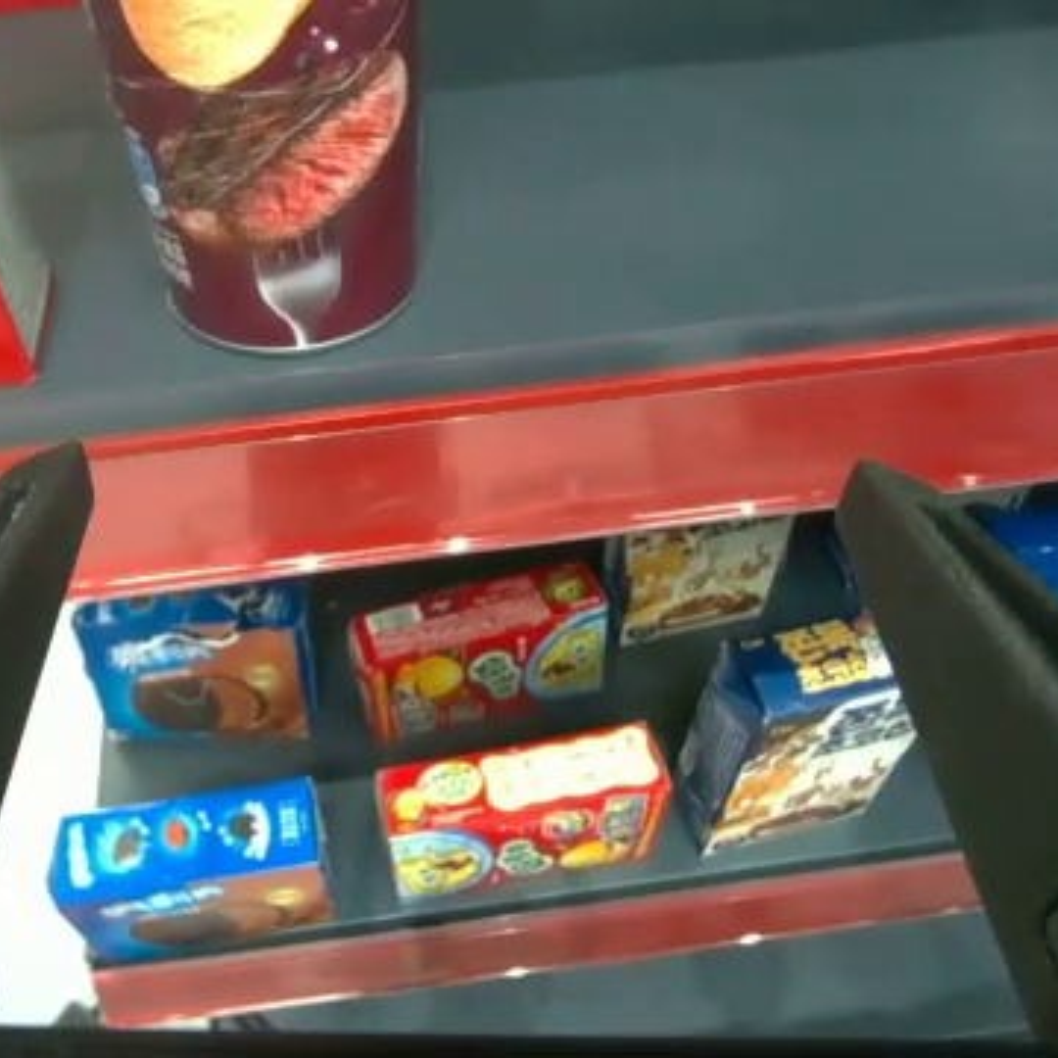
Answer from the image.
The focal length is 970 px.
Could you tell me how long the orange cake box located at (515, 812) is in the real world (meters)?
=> 0.132 m
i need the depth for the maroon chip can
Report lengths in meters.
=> 0.171 m
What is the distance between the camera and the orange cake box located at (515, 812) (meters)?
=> 0.443 m
